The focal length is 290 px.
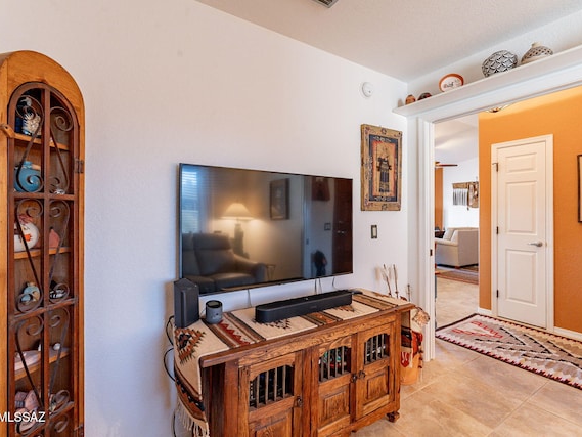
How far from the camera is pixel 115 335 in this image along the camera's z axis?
138 cm

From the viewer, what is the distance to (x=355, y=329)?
1.57 m

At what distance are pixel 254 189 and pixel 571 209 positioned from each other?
3412 mm

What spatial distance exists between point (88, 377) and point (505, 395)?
2630mm

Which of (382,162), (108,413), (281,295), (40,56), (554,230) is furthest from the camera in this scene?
(554,230)

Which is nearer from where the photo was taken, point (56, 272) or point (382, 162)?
point (56, 272)

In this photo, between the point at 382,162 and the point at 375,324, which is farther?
the point at 382,162

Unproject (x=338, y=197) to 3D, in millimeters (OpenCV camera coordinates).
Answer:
(318, -146, 1966)

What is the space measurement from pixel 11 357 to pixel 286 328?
102cm

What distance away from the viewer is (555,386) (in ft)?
7.17

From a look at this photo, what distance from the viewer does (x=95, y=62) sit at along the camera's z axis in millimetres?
1335

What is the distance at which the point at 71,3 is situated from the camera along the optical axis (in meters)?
1.28

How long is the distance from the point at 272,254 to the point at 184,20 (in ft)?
4.54

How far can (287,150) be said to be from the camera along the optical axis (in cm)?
195

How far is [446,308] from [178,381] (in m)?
3.76

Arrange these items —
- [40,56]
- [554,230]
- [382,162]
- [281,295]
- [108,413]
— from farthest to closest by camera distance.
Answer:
[554,230] → [382,162] → [281,295] → [108,413] → [40,56]

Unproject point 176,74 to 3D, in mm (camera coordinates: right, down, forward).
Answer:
(-623, -783, 1545)

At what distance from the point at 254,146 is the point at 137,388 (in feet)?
4.80

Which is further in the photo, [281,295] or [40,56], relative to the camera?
[281,295]

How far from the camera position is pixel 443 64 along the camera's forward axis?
236 cm

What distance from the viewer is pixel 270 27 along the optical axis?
5.97 ft

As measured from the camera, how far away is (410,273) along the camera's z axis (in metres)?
2.63

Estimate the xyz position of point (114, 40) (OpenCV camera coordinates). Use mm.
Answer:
(-864, -868, 1379)
